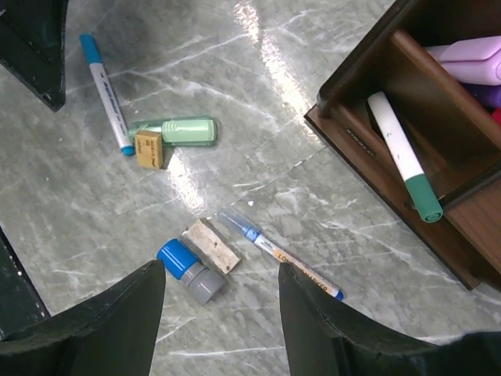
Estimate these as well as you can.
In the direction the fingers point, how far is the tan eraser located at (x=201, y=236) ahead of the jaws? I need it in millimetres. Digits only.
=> 129
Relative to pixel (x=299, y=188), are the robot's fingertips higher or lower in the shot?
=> lower
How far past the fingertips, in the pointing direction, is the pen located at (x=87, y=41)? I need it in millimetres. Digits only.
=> 277
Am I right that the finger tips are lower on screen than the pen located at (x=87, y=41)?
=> yes
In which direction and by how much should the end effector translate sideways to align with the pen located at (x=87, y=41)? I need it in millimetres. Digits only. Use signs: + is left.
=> +137
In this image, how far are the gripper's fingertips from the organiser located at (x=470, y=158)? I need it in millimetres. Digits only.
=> 198
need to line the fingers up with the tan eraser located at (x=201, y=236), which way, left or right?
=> left
